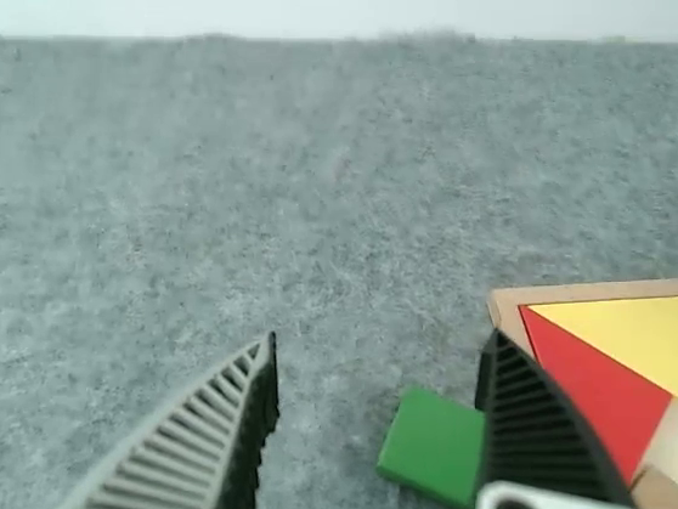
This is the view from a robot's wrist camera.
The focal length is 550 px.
[request] Compare the depth of the carpet at (195, 190) and the green square at (435, 448); which is closer to the camera?
[reply] the green square
[request] Compare the depth of the surface at (256, 120) and the surface at (649, 294); which is closer to the camera?
[reply] the surface at (649, 294)
[request] Compare the depth of the surface at (386, 137) and the surface at (655, 416); which is closer to the camera?
[reply] the surface at (655, 416)
[request] Compare the depth of the surface at (351, 30) and the surface at (44, 227); which is closer to the camera?
[reply] the surface at (44, 227)
[request] Between the carpet at (195, 190) and the green square at (435, 448), what's the distance?
[reply] around 153 millimeters
[request] The surface at (373, 101) — depth?
[reply] around 296 millimeters
[request] Tell me the distance between the surface at (386, 137) and the surface at (256, 120).
[reply] around 70 millimeters
[request] What is the direct line distance between the surface at (351, 30) and the surface at (44, 227)?
[reply] around 211 millimeters
